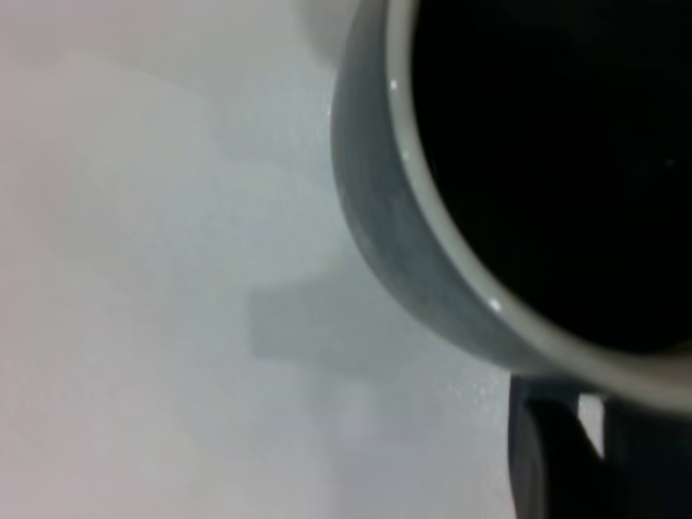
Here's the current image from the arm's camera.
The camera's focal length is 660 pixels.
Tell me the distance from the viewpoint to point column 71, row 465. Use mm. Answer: Roughly 205 mm from the viewpoint.
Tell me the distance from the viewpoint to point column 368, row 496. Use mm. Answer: Roughly 211 mm from the viewpoint.
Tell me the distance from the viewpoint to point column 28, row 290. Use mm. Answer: Roughly 192 mm from the viewpoint.
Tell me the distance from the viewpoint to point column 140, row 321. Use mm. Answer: Roughly 194 mm from the viewpoint.
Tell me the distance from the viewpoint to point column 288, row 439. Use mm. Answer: Roughly 205 mm from the viewpoint.
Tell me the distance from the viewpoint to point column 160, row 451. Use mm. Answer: Roughly 205 mm from the viewpoint.
